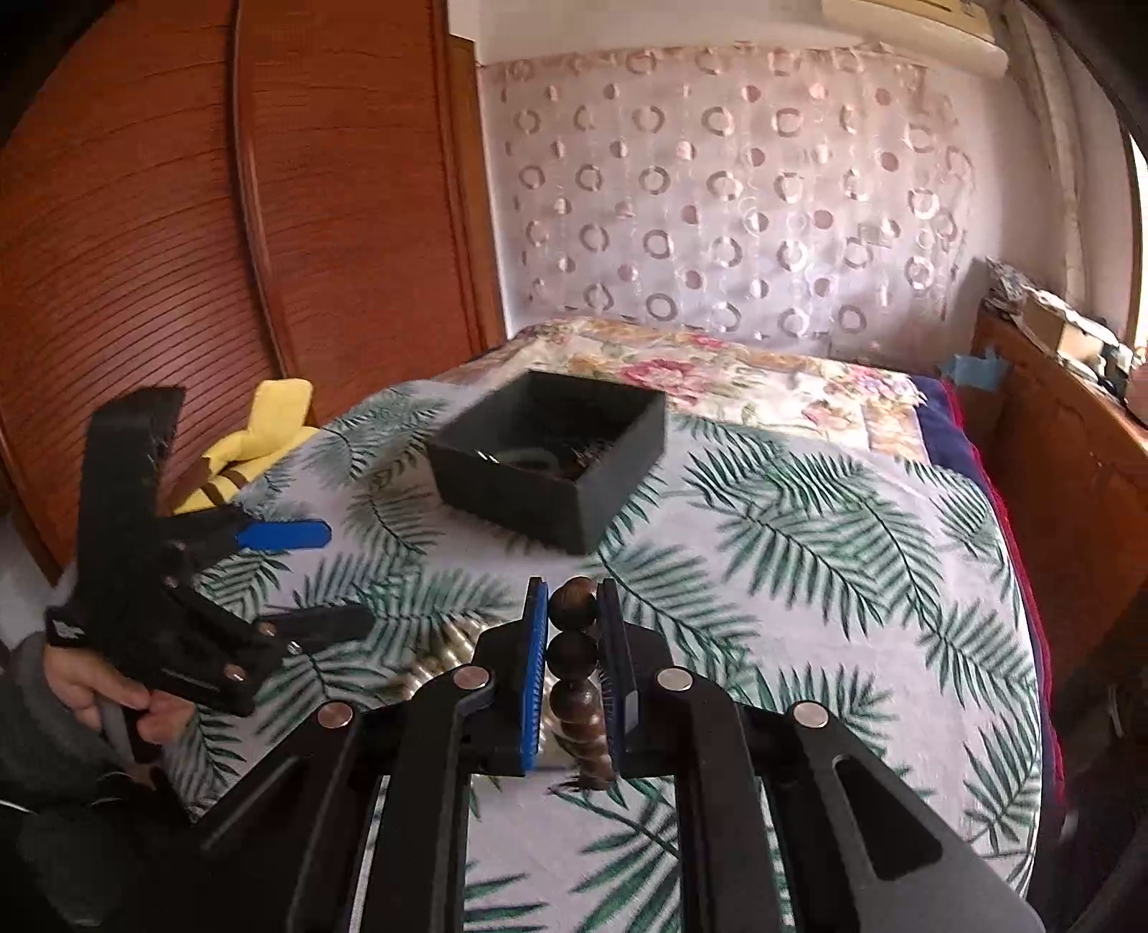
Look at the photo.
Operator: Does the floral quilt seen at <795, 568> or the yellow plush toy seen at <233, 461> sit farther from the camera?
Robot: The yellow plush toy
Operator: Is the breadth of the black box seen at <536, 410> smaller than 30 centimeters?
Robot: Yep
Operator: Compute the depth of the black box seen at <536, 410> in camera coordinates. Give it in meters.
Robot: 0.378 meters
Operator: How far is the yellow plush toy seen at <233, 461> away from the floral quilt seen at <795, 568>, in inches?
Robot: 31.3 inches
